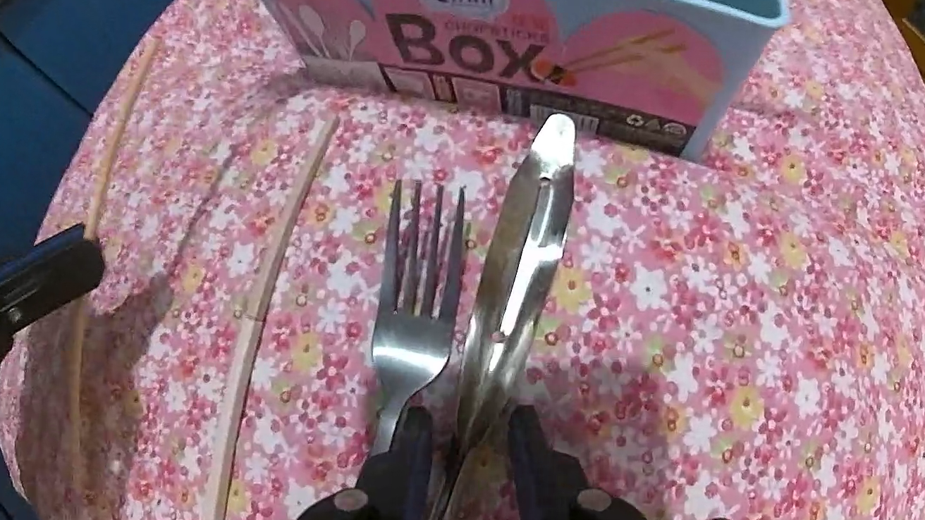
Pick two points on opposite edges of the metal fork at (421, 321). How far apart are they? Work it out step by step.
Physical size ≈ 2.6 cm
Edges: (376, 316), (454, 326)
Size in pixels = √((454 − 376)² + (326 − 316)²) = 79 px
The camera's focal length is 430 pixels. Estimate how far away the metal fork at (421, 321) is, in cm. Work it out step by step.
Depth = focal length × physical size / size in pixels = 430 × 2.6 / 79 = 14.2 cm
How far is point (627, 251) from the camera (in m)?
0.134
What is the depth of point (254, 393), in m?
0.138
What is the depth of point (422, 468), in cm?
10.0
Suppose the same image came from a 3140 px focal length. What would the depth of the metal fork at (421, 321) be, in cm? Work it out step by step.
Depth = focal length × physical size / size in pixels = 3140 × 2.6 / 79 = 103.3 cm
